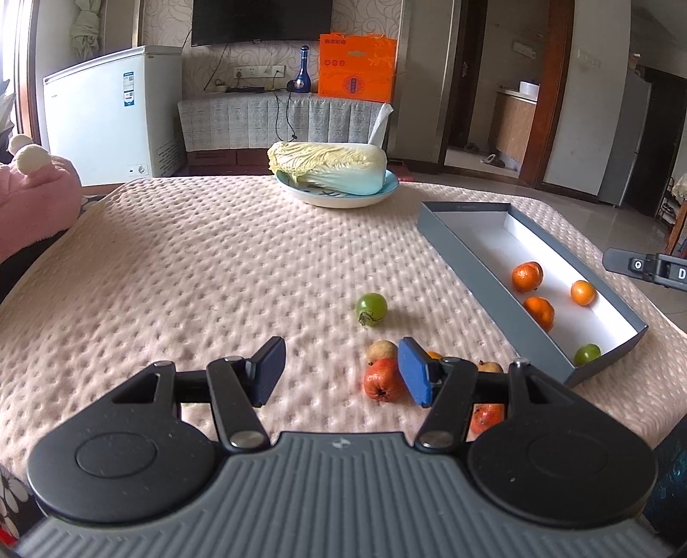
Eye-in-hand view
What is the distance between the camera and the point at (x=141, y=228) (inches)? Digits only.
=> 15.3
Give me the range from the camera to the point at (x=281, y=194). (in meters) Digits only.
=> 0.512
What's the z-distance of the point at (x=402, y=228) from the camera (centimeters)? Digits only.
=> 44.8
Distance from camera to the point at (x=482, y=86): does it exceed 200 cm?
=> Yes.
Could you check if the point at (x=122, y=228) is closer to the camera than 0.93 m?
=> Yes.
